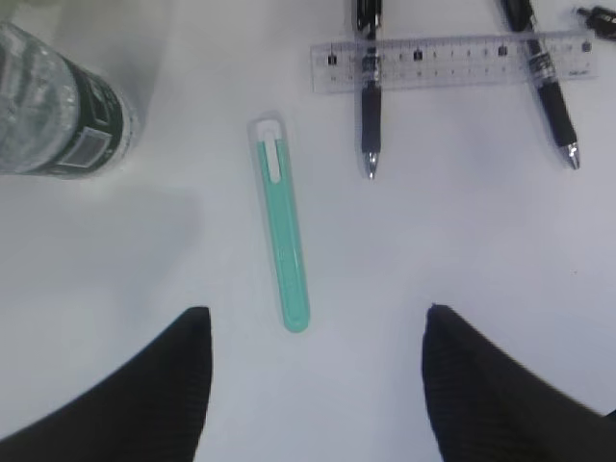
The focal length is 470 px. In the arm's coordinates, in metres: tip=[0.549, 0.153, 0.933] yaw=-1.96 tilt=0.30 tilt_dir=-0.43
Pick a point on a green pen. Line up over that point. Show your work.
Green pen: pixel (272, 151)
Spot straight below the gripper: (309, 250)
Gap right in the picture ≈ -0.023 m
Gap up in the picture ≈ 0.058 m
Picture right, in the arm's axes = (cos(yaw), sin(yaw)) = (cos(-1.96), sin(-1.96)) = (-0.379, -0.925)
Picture up, in the arm's axes = (-sin(yaw), cos(yaw)) = (0.925, -0.379)
Move = gap right × picture right + gap up × picture up = -0.023 × (-0.379, -0.925) + 0.058 × (0.925, -0.379) = (0.062, -0.001) m
New position = tip + move = (0.549, 0.153) + (0.062, -0.001) = (0.611, 0.152) m
Distance to move = √(0.062² + (-0.001)²) = 0.062 m
Lined up before the move (within 0.02 m)? 0.062 ≥ 0.02, so no
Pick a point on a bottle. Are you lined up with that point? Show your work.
Bottle: pixel (67, 125)
Spot straight below the gripper: (309, 250)
Gap right in the picture ≈ -0.100 m
Gap up in the picture ≈ 0.062 m
Picture right, in the arm's axes = (cos(yaw), sin(yaw)) = (cos(-1.96), sin(-1.96)) = (-0.379, -0.925)
Picture up, in the arm's axes = (-sin(yaw), cos(yaw)) = (0.925, -0.379)
Move = gap right × picture right + gap up × picture up = -0.100 × (-0.379, -0.925) + 0.062 × (0.925, -0.379) = (0.095, 0.069) m
New position = tip + move = (0.549, 0.153) + (0.095, 0.069) = (0.644, 0.222) m
Distance to move = √(0.095² + 0.069²) = 0.117 m
Lined up (within 0.02 m)? 0.117 ≥ 0.02, so no
